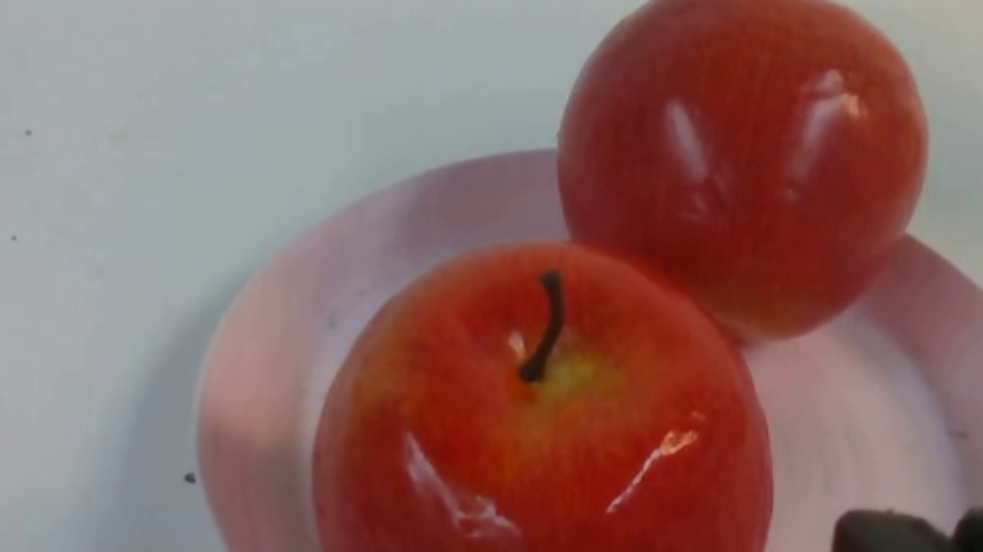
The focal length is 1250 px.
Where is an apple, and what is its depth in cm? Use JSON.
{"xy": [544, 467], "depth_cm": 18.8}
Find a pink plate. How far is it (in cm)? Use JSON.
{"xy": [919, 405], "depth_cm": 29.0}
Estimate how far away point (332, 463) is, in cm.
20.9
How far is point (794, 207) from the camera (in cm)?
24.9
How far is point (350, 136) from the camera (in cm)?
38.0
